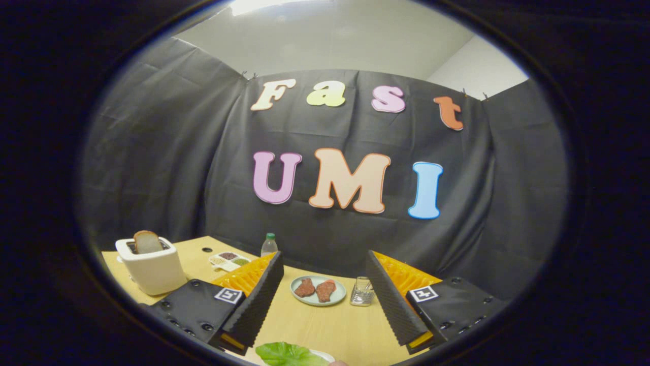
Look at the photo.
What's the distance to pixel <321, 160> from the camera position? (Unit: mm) Its depth is about 690 millimeters.
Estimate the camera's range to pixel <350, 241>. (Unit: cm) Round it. Somewhere near 65 centimeters.
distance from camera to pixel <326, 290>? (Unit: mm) Roughly 441 millimeters from the viewpoint.
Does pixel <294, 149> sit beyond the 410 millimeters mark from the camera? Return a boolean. True
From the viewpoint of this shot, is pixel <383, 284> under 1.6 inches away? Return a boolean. False
